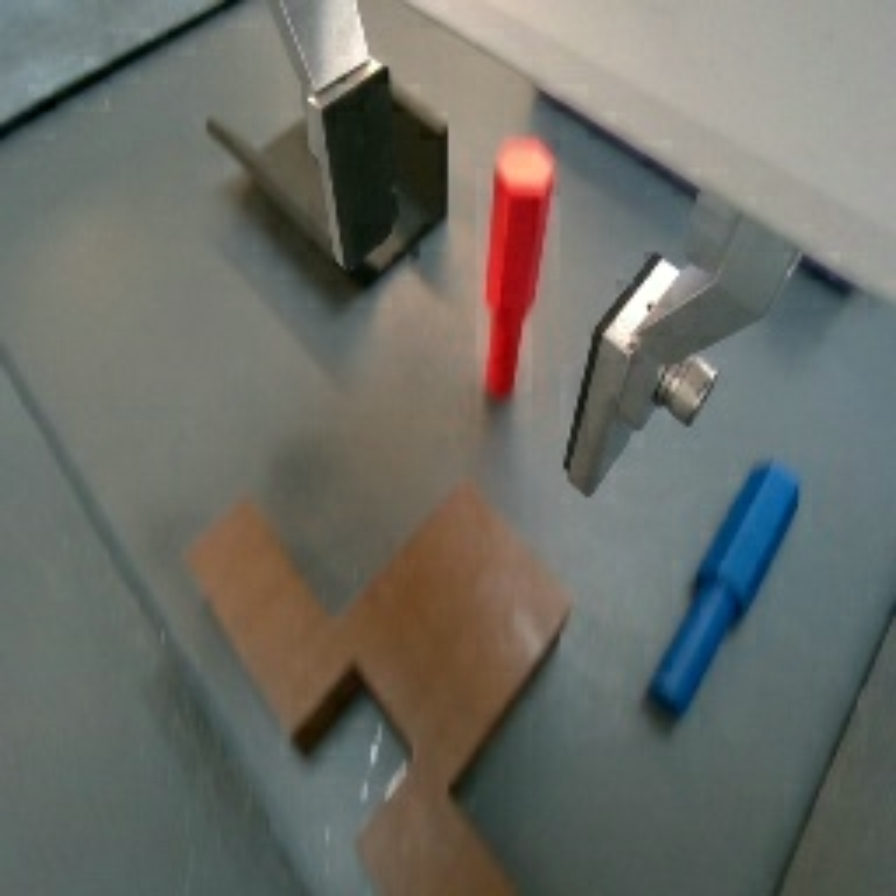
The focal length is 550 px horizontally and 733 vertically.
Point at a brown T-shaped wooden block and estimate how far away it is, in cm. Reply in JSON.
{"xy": [456, 628], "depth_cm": 20.5}
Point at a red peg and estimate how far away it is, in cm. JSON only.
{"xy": [523, 173], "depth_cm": 20.4}
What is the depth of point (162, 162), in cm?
36.9
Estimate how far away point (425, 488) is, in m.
0.265
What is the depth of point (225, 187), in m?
0.357
